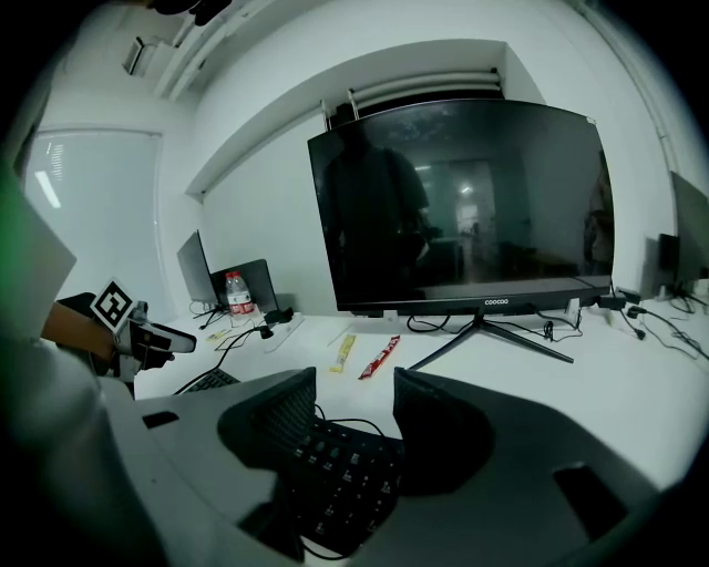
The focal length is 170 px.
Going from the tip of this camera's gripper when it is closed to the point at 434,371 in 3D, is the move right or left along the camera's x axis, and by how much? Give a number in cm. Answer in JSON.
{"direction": "right", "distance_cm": 14.6}

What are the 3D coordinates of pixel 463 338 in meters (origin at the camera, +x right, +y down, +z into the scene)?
(0.239, 0.115, 0.322)

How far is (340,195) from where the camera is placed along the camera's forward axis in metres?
0.281

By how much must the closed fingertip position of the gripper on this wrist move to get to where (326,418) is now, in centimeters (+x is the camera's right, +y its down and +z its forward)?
(-3.4, 13.7, 9.6)

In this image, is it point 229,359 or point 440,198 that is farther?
point 229,359

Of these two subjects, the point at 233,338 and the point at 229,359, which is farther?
the point at 233,338

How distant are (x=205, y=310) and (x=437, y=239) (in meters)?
1.401

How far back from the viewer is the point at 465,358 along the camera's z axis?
0.265 metres

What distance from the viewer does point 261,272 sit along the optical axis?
64.1cm

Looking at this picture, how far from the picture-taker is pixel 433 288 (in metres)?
0.272

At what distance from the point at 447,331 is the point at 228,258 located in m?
1.345

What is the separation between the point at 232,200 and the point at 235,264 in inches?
16.91

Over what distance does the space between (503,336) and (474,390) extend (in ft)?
1.107

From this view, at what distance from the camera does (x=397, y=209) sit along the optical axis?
256mm

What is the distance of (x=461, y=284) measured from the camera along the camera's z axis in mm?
252

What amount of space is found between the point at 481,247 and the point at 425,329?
0.237 m

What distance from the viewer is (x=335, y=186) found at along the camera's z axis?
0.279 m

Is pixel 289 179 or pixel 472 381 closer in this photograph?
pixel 472 381

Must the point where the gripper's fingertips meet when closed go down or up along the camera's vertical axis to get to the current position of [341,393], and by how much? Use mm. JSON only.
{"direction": "down", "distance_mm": 123}

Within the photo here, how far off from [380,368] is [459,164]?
37.1 centimetres

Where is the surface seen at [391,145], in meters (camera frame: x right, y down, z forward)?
(0.060, -0.230, 0.223)

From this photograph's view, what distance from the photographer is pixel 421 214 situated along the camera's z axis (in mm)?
244

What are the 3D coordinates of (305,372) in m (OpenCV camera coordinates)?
(-0.029, 0.051, 0.089)

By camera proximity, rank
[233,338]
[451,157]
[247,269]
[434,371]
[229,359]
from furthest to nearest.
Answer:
[247,269]
[233,338]
[229,359]
[434,371]
[451,157]

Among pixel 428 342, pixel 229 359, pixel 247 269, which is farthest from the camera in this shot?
pixel 247 269

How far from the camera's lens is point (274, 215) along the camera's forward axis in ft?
2.621

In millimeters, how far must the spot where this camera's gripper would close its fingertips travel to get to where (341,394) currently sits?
185
